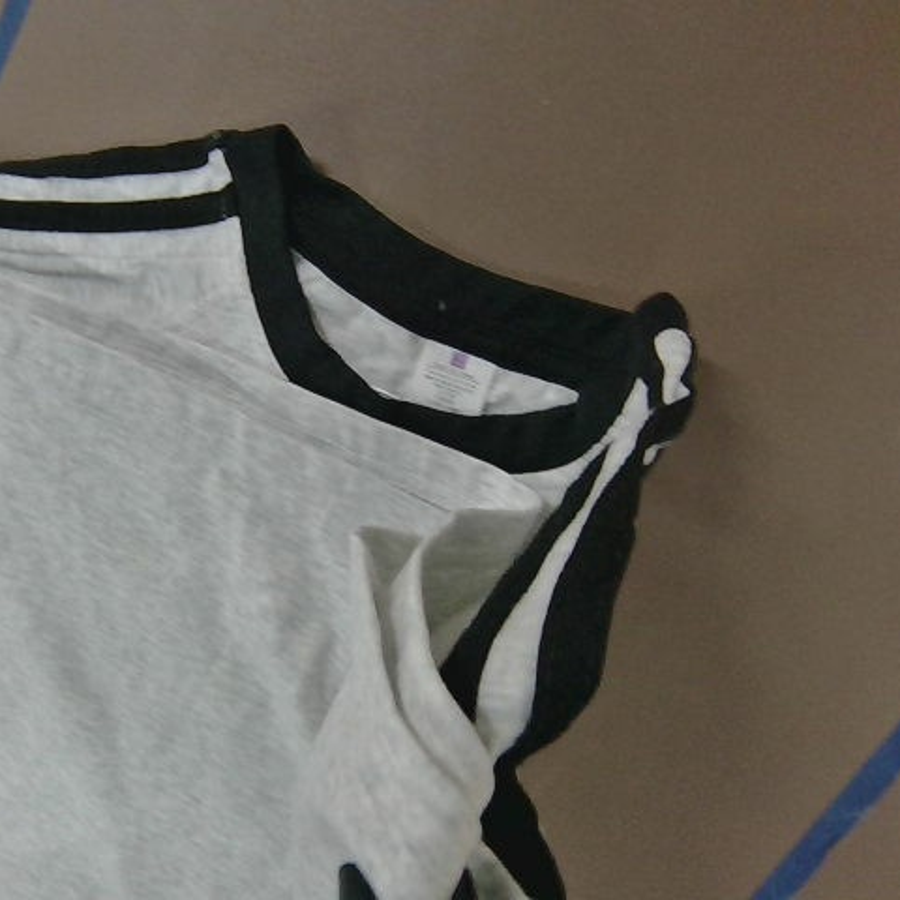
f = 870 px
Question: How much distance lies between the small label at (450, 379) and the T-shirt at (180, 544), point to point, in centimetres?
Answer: Approximately 11.8cm.

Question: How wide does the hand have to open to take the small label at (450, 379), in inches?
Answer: roughly 1.0in

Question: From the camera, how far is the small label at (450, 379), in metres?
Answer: About 0.298m from the camera.

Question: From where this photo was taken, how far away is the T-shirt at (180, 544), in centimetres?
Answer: It's about 32.6cm away.

